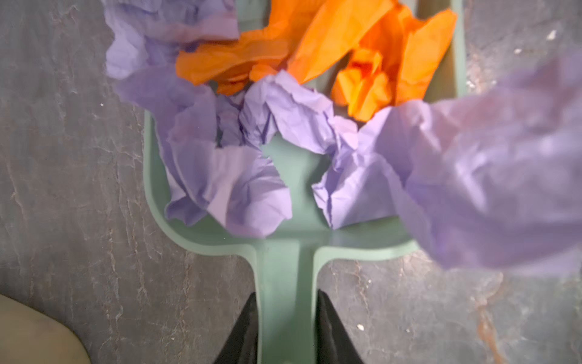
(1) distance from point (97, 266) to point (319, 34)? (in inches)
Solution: 7.9 inches
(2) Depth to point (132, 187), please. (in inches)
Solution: 5.3 inches
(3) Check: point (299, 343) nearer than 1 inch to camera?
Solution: no
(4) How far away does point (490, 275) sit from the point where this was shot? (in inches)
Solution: 4.0 inches
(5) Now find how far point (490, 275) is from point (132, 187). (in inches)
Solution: 8.3 inches
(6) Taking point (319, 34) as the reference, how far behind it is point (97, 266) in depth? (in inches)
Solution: 2.6 inches
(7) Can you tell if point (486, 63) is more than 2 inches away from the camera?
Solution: yes
